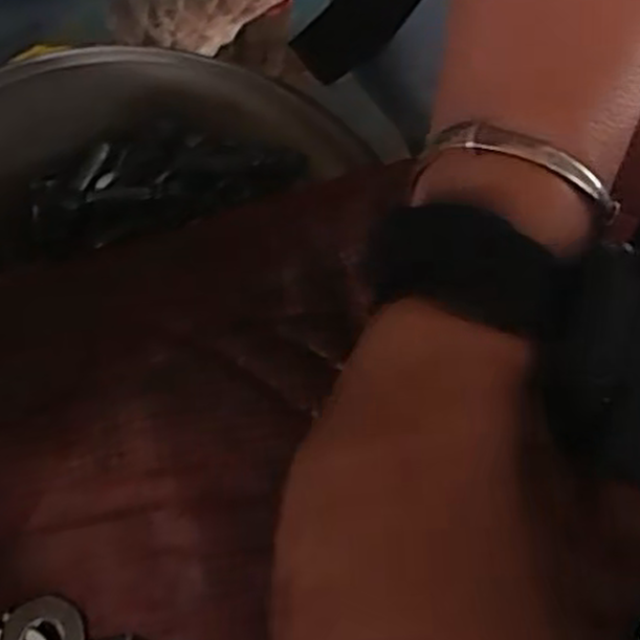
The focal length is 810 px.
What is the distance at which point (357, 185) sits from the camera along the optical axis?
1.064ft

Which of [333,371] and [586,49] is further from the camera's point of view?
[333,371]

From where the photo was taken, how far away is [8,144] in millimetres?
464

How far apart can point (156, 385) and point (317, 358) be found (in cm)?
4.7

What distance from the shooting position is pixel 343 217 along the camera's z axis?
301 mm

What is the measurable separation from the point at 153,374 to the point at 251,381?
0.096 ft

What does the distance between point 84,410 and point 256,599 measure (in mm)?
73

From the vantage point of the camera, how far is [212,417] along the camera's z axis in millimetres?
248

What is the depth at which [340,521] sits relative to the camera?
0.185 m

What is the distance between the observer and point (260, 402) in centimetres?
24.9

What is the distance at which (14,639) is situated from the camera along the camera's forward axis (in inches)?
9.75

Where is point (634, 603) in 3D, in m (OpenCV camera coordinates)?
(0.089, 0.079, 0.233)

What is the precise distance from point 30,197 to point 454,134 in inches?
14.38

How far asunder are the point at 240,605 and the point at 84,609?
1.70 inches

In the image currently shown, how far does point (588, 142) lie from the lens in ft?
0.675

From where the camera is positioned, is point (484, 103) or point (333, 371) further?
point (333, 371)

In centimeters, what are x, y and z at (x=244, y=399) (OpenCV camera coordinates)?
(-2.1, 2.2, 25.0)

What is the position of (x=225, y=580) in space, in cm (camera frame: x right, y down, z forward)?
(-2.4, 6.9, 24.0)

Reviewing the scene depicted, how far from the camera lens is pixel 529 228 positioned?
192 mm

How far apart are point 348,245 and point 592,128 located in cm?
10.2
